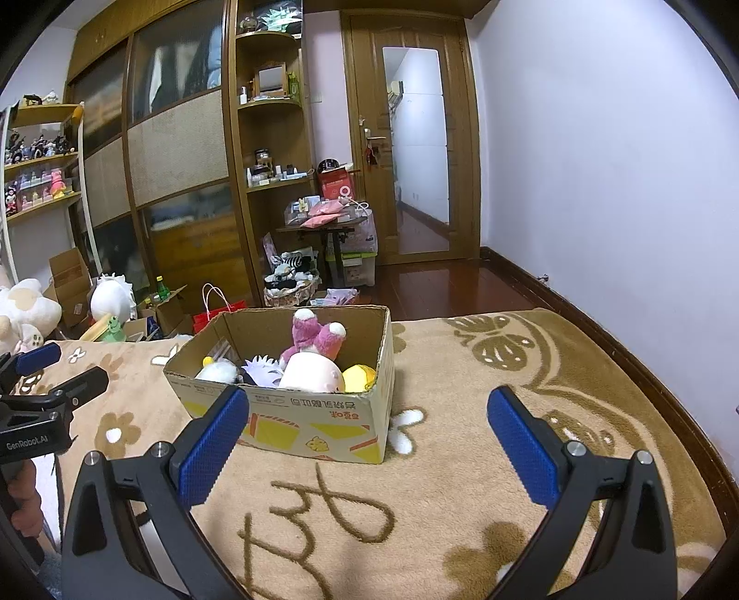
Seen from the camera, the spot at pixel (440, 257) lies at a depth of 2.11 m.
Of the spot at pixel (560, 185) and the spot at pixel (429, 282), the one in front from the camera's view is the spot at pixel (560, 185).
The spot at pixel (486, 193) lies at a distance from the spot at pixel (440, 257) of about 0.62 m.
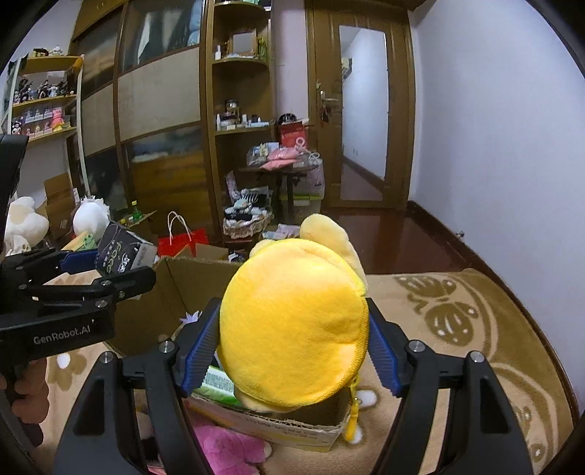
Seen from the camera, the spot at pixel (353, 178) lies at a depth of 1.86 m.
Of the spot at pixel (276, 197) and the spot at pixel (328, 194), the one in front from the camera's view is the spot at pixel (276, 197).
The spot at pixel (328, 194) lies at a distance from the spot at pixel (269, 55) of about 1.21 m.
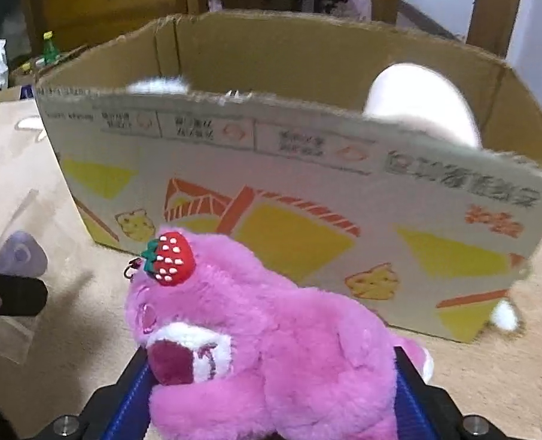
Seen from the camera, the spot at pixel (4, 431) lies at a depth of 0.13 m.
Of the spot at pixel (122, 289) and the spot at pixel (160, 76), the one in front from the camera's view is the spot at pixel (122, 289).
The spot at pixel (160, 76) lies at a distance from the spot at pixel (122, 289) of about 0.16 m.
